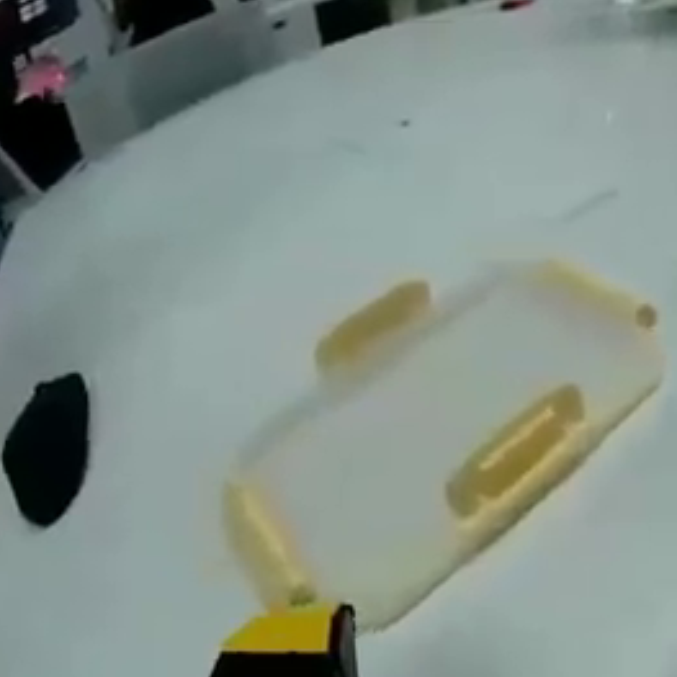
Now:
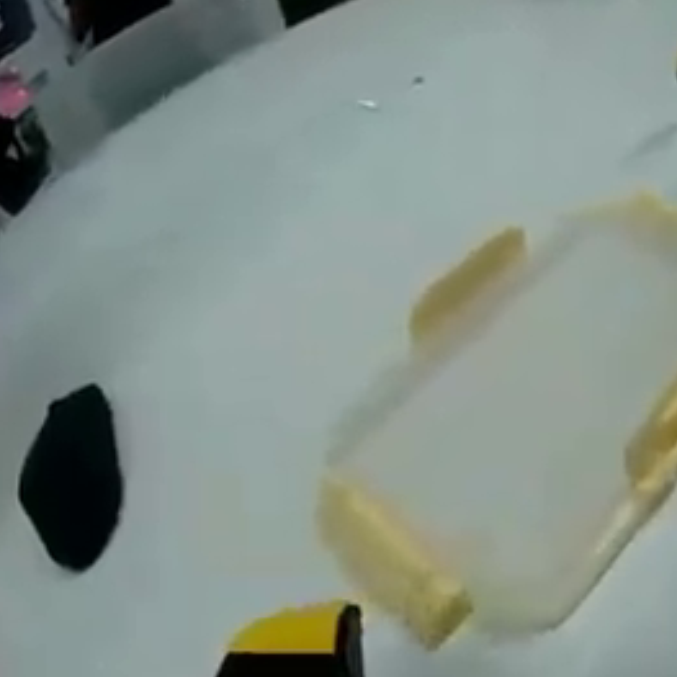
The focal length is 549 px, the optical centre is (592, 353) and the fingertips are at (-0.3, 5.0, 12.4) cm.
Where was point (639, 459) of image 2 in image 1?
[463, 498]
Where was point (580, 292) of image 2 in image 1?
[476, 343]
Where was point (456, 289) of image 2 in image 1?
[358, 333]
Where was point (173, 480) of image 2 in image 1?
[130, 463]
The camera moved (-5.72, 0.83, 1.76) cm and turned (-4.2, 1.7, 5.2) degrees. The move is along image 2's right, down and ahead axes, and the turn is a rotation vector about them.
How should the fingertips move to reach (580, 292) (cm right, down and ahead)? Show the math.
In image 1: (476, 343)
Lens distortion: small
Corrected for the turn = (476, 343) rotated by (4.2, -1.7, -5.2) degrees = (456, 314)
Shift in x = 456 - 580 = -124 px
Pixels from centre = 456 - 592 = -136 px
Depth = (focal length × move right - pixels from centre × move ahead) / shift = (549 × (-5.72) - (-136) × 1.76) / (-124) = (-3140.28 - (-239.36)) / (-124) = -2900.92 / (-124) = 23.4 cm
Right of the camera = (x - centre x) × depth / focal length = (580 - 592) × 23.4 / 549 = -0.5 cm
Down from the camera = (y - centre y) × depth / focal length = (292 - 353) × 23.4 / 549 = -2.6 cm
Offset = (right, down, depth) - fingertips = (-0.5, -2.6, 23.4) - (-0.3, 5.0, 12.4) = (-0.2, -7.6, 11.0) cm
Between the fingers? no
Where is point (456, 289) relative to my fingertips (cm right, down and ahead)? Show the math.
In image 1: (358, 333)
Lens distortion: too large to triangulate
Estimated depth ≈ 19.9 cm
Right of the camera ≈ -5.1 cm
Down from the camera ≈ -2.4 cm
Offset = (right, down, depth) - fingertips = (-5.1, -2.4, 19.9) - (-0.3, 5.0, 12.4) = (-4.8, -7.4, 7.5) cm
Between the fingers? no
